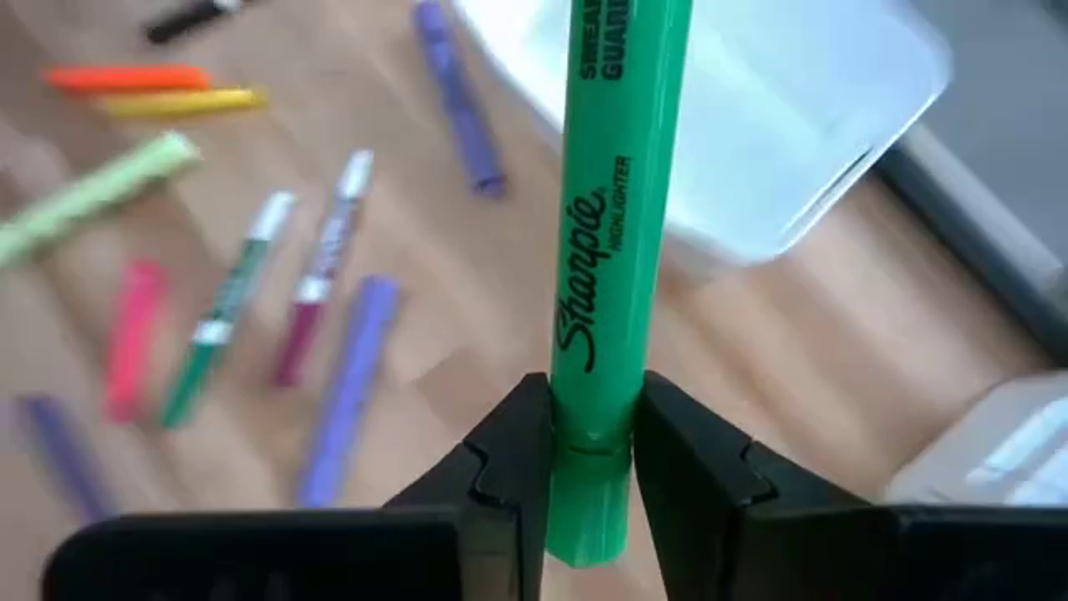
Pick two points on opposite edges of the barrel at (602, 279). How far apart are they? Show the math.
Physical span ≈ 1.6 cm
Edges: (557, 274), (655, 286)
Apparent span = √((655 − 557)² + (286 − 274)²) = 99 px
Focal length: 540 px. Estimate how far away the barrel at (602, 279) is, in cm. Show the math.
Distance from the camera = focal length × physical span / apparent span = 540 × 1.6 / 99 = 8.7 cm
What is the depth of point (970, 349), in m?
0.290
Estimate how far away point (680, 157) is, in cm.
30.5
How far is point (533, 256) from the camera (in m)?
0.299
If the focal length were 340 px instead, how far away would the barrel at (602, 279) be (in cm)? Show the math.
Distance from the camera = focal length × physical span / apparent span = 340 × 1.6 / 99 = 5.5 cm
